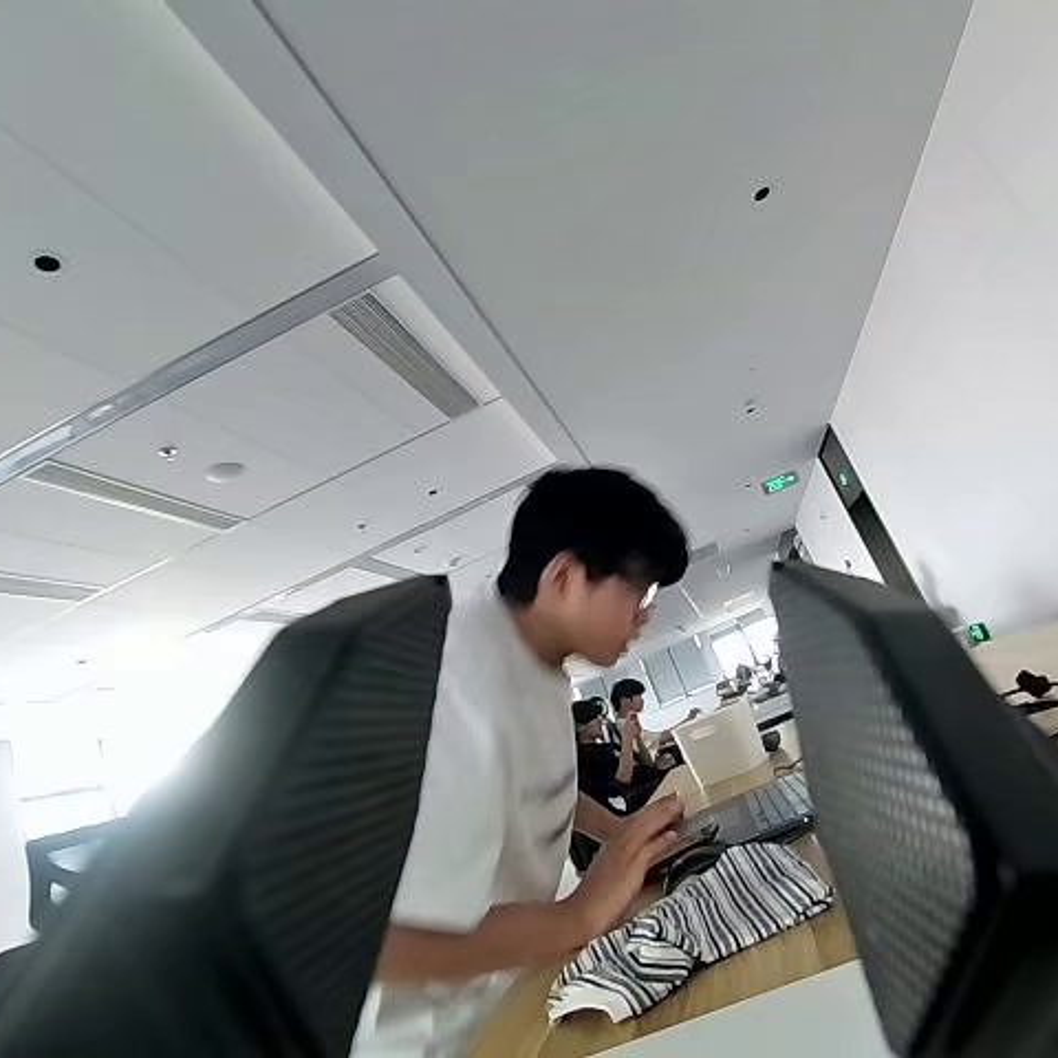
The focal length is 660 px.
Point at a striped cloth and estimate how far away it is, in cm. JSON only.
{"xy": [761, 891], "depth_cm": 62.8}
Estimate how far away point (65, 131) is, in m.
1.085
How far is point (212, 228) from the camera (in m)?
1.330
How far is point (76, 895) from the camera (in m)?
0.051
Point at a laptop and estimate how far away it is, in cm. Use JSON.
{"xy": [770, 814], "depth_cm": 92.0}
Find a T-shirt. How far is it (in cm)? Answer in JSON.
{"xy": [490, 838], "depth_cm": 71.5}
